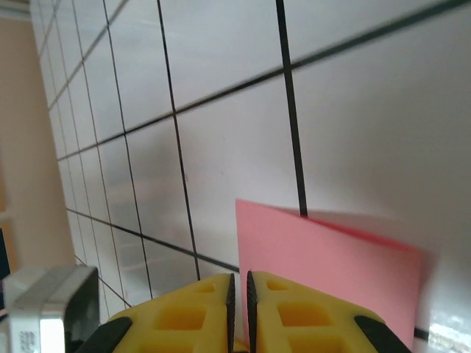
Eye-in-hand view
Prompt: Please report the left/right offset of the pink paper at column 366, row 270 from the gripper. Use a full sentence.
Response: The left/right gap between the gripper fingers and the pink paper measures 1.8in right.

Prompt: Forward distance along the approach axis, fingertips to the pink paper? Use a full sentence.
Response: The forward distance from the fingertips along the gripper's axis to the pink paper is 0.5in.

